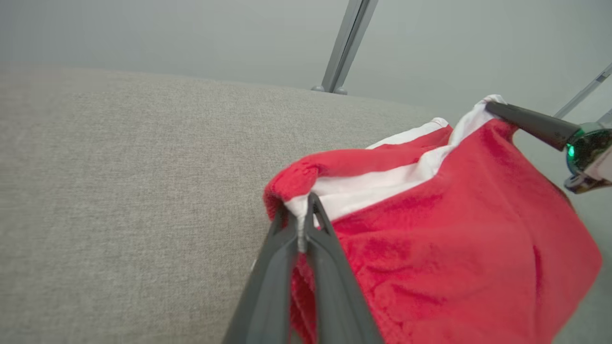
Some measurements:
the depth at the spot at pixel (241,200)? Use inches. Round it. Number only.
6
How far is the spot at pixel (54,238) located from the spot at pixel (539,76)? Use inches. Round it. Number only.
46
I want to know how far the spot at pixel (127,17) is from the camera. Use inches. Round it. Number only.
16
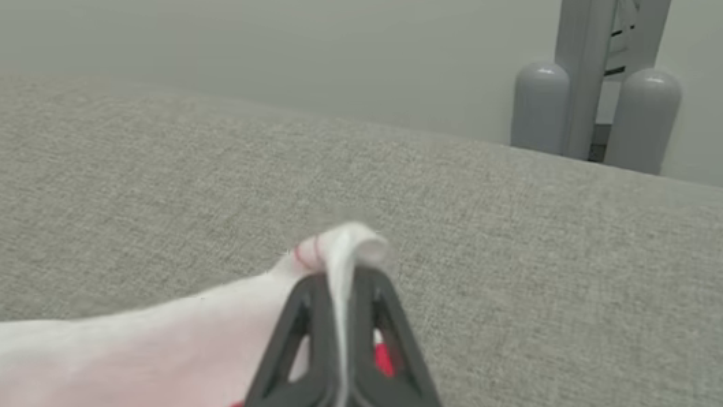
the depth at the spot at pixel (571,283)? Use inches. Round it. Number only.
7
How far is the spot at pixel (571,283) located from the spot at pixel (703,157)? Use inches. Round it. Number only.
15
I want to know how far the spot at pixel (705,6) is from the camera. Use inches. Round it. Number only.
17
